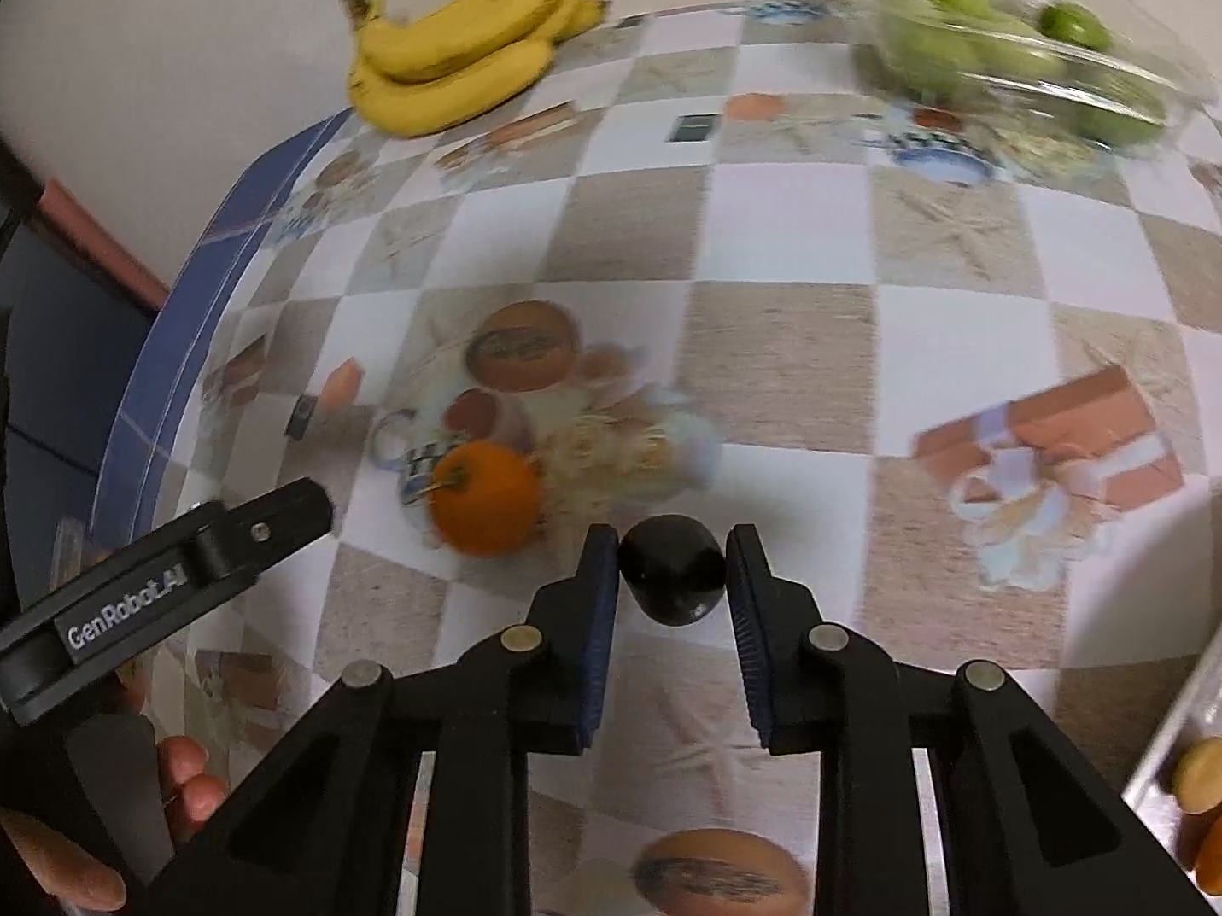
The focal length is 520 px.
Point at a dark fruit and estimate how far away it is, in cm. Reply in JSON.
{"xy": [670, 560], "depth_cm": 11.4}
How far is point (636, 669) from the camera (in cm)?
14.0
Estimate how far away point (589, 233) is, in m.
0.212
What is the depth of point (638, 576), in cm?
11.7
